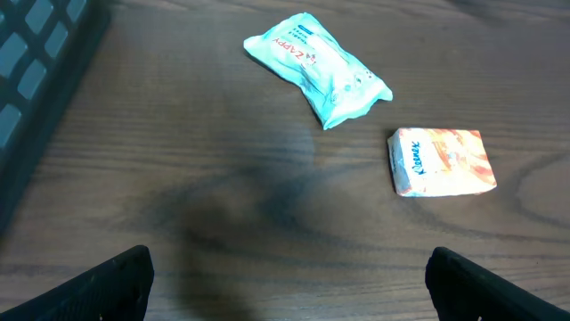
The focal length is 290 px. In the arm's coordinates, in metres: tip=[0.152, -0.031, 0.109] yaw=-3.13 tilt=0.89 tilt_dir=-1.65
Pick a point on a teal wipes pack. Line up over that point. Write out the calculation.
Teal wipes pack: at (318, 66)
Where the gripper would land: (265, 279)
Gap right in the image ≈ 0.036 m
Gap up in the image ≈ 0.167 m
Image right, in the arm's axes = (cos(yaw), sin(yaw)) = (cos(-3.13), sin(-3.13)) = (-1.000, -0.012)
Image up, in the arm's axes = (-sin(yaw), cos(yaw)) = (0.012, -1.000)
Move = gap right · image right + gap up · image up = 0.036 · (-1.000, -0.012) + 0.167 · (0.012, -1.000) = (-0.034, -0.167) m
Target = tip + move = (0.152, -0.031) + (-0.034, -0.167) = (0.118, -0.198) m
Distance to move = √((-0.034)² + (-0.167)²) = 0.170 m
Already lined up (within 0.02 m)? 0.170 ≥ 0.02, so no
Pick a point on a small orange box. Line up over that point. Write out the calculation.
Small orange box: at (443, 160)
Where the gripper would land: (265, 279)
Gap right in the image ≈ 0.135 m
Gap up in the image ≈ 0.087 m
Image right, in the arm's axes = (cos(yaw), sin(yaw)) = (cos(-3.13), sin(-3.13)) = (-1.000, -0.012)
Image up, in the arm's axes = (-sin(yaw), cos(yaw)) = (0.012, -1.000)
Move = gap right · image right + gap up · image up = 0.135 · (-1.000, -0.012) + 0.087 · (0.012, -1.000) = (-0.134, -0.089) m
Target = tip + move = (0.152, -0.031) + (-0.134, -0.089) = (0.018, -0.120) m
Distance to move = √((-0.134)² + (-0.089)²) = 0.161 m
Already lined up (within 0.02 m)? 0.161 ≥ 0.02, so no
